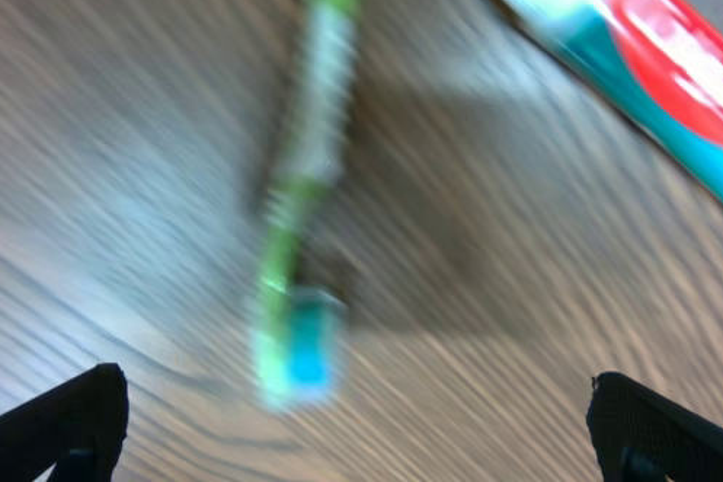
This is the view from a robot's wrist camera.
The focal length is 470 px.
To land the fingertips on the toothpaste, translate the gripper 4.8 centimetres to the right, 6.8 centimetres up and 2.9 centimetres forward.
